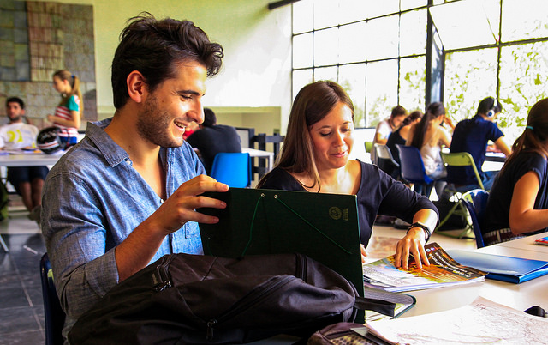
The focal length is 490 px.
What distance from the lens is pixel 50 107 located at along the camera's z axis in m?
8.47

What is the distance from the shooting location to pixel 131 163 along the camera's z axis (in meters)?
1.29

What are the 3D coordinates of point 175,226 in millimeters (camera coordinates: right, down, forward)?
(-209, 116, 1052)

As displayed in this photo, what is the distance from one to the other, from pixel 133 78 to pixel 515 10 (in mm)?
6249

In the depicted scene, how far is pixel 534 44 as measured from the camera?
597 cm

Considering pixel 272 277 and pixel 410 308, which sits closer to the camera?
pixel 272 277

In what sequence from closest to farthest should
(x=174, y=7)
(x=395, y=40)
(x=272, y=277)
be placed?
(x=272, y=277) → (x=395, y=40) → (x=174, y=7)

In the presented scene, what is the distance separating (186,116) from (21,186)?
5134 mm

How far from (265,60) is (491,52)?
574cm

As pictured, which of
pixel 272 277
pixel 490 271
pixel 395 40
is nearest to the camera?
pixel 272 277

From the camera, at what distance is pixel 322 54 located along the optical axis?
1052cm

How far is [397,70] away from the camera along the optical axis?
28.5ft

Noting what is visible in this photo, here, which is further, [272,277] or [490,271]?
[490,271]

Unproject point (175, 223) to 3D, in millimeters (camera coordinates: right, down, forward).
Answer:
(-208, 107, 1042)

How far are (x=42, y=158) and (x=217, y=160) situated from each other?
60.9 inches

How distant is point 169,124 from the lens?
128 cm

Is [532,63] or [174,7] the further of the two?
[174,7]

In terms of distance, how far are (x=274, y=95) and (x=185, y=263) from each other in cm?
1064

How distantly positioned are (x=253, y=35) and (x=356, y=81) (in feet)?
9.28

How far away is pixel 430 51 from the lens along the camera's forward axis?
7504 millimetres

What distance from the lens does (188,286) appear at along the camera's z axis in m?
0.82

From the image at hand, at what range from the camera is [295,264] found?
953 mm

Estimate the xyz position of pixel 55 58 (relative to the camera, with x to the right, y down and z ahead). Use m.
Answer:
(-3.86, -2.00, 8.73)
